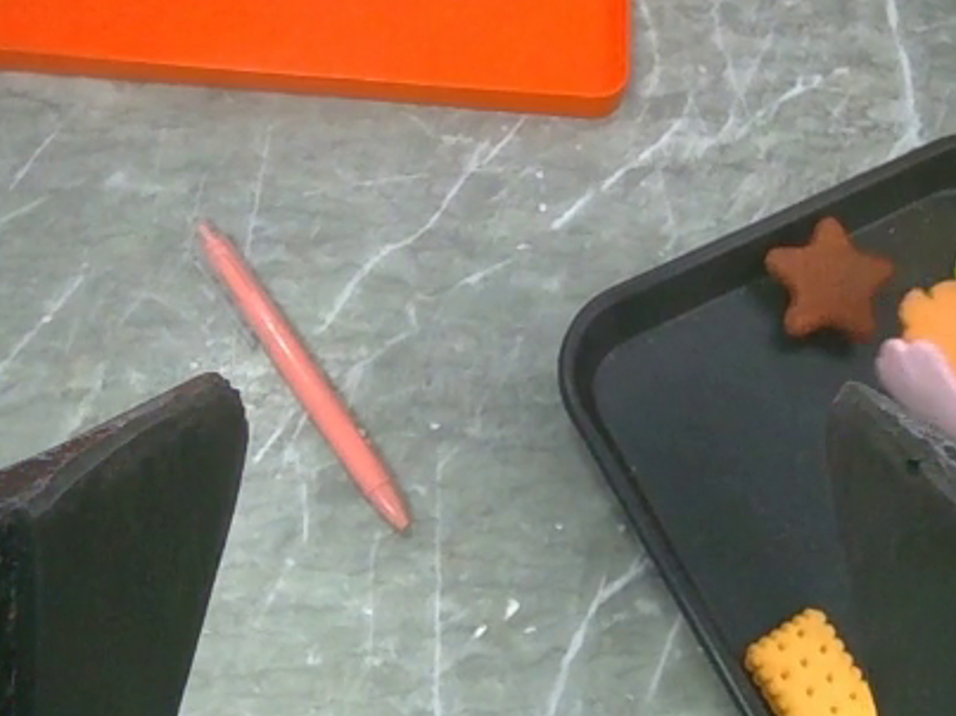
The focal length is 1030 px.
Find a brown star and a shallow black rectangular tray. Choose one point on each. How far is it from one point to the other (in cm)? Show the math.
Brown star: pixel (829, 273), depth ≈ 41.1 cm
Shallow black rectangular tray: pixel (696, 392), depth ≈ 40.2 cm
Difference across the image ≈ 7.2 cm
Depth difference = 41.1 - 40.2 = 0.9 cm
Distance = √(difference across the image² + depth difference²) = √(7.2² + 0.9²) = 7.3 cm
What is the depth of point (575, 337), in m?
0.38
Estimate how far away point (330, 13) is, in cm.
46.2
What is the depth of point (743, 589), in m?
0.37
